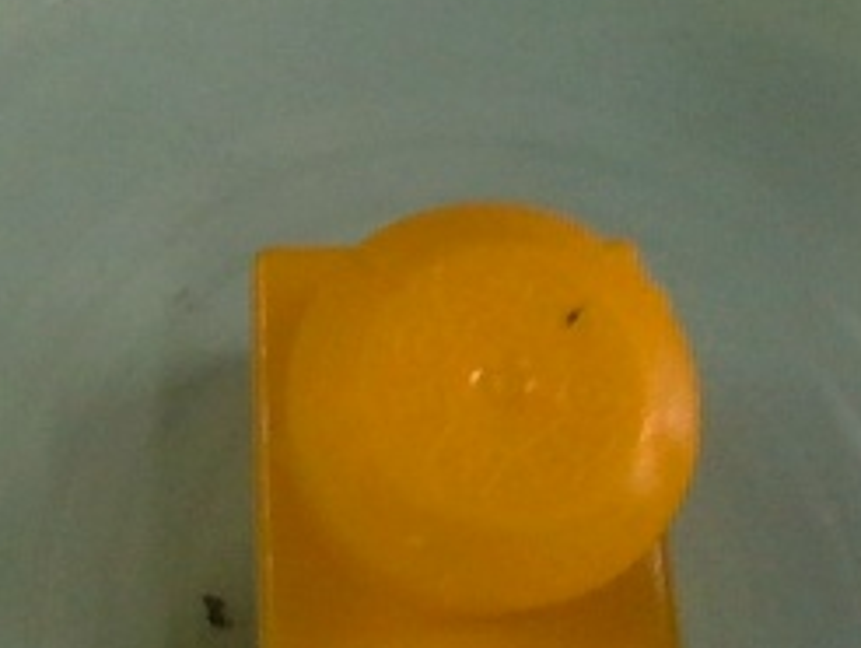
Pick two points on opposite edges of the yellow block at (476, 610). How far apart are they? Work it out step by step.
Physical size ≈ 2.7 cm
Edges: (260, 617), (672, 604)
Size in pixels = √((672 − 260)² + (617 − 604)²) = 412 px
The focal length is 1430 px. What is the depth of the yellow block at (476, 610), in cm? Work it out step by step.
Depth = focal length × physical size / size in pixels = 1430 × 2.7 / 412 = 9.4 cm
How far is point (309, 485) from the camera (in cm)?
9.0
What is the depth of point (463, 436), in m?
0.091
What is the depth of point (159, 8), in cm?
15.7
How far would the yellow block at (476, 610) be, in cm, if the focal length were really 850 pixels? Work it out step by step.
Depth = focal length × physical size / size in pixels = 850 × 2.7 / 412 = 5.6 cm
